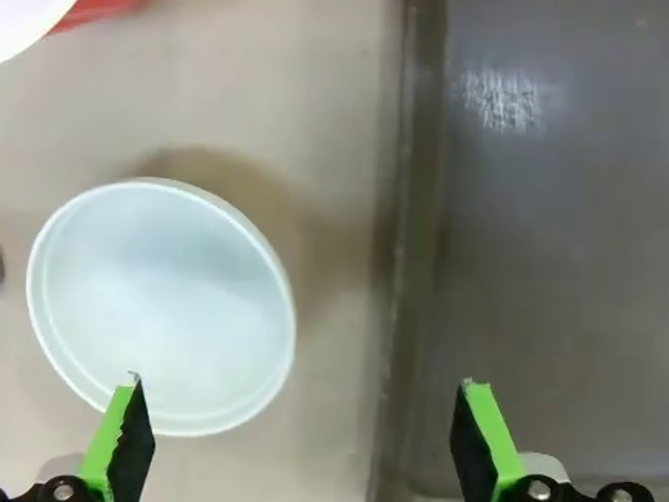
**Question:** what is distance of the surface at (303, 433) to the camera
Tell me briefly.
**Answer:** I'd say 28.5 cm.

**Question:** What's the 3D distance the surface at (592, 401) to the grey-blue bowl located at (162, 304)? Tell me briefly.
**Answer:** My estimate is 22.7 cm.

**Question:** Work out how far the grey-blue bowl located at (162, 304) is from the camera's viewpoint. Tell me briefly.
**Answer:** It's 26.0 cm away.

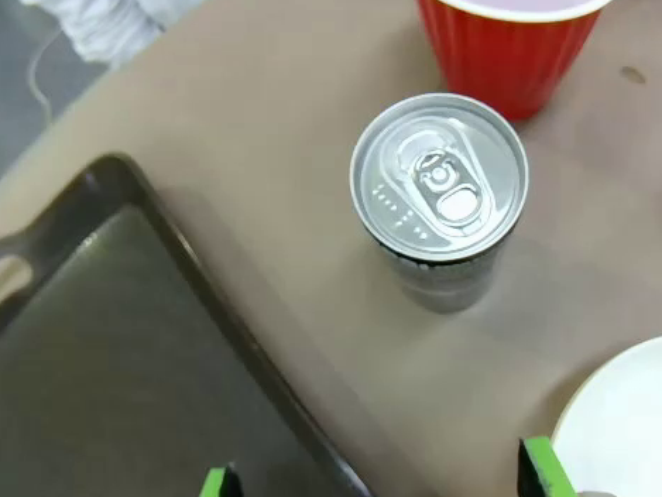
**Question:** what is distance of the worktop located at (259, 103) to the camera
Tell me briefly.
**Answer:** I'd say 29.4 cm.

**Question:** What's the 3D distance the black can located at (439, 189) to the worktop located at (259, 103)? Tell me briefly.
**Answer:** My estimate is 18.5 cm.

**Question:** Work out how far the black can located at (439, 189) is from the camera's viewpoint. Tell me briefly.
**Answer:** It's 13.9 cm away.

